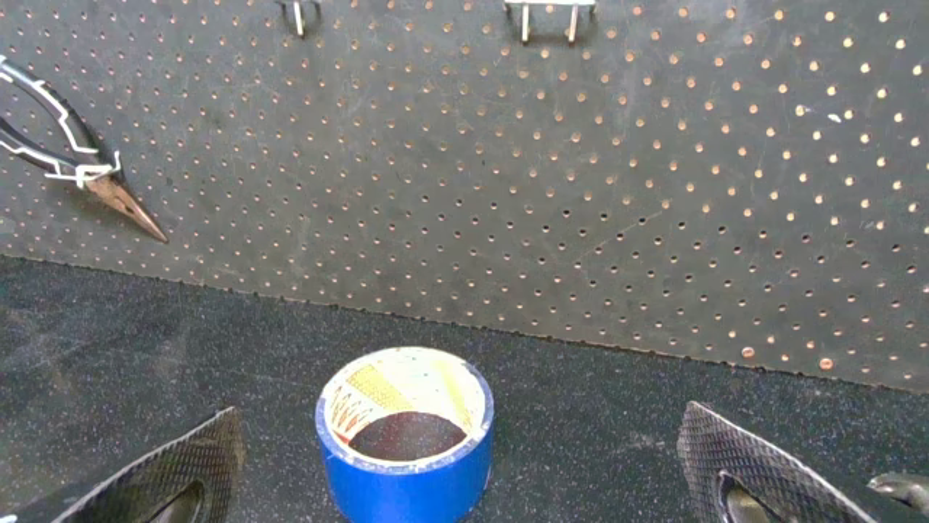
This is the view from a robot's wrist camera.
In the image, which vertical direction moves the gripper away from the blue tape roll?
up
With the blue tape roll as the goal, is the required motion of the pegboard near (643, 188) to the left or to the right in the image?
left
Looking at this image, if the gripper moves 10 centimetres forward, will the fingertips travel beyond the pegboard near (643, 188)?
no
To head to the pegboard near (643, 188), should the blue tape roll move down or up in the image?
up
